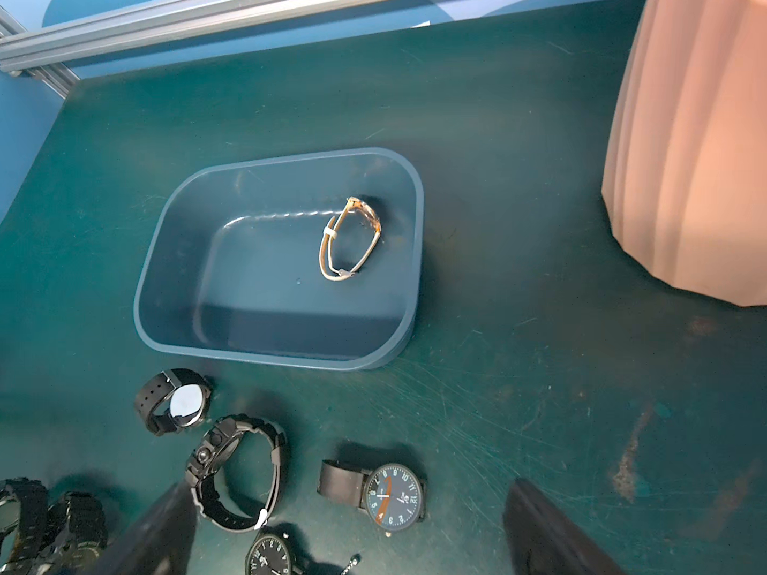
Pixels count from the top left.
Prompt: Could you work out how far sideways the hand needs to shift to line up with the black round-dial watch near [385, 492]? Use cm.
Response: Right 3.0 cm

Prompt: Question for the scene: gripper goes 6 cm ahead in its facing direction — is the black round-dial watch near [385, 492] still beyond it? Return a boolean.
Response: True

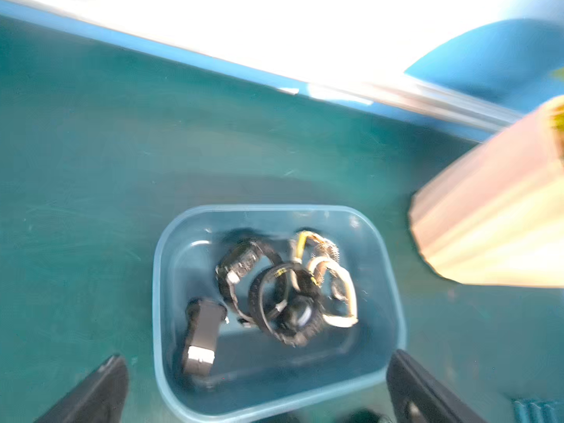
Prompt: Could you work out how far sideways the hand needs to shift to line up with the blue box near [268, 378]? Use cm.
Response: Right 1.0 cm

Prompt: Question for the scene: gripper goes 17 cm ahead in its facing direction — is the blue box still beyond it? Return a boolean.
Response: False

